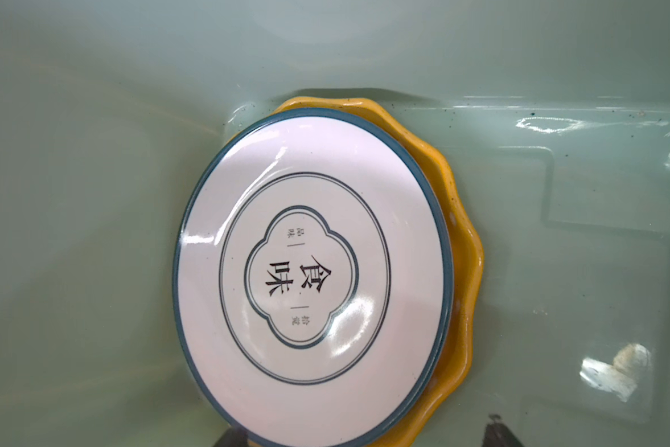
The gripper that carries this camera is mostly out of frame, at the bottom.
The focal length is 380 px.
the yellow scalloped plate at pixel x=455, y=363 distance to camera:
18.1 cm
the yellow scalloped plate at pixel x=455, y=363 L/R of the fingertips:
right
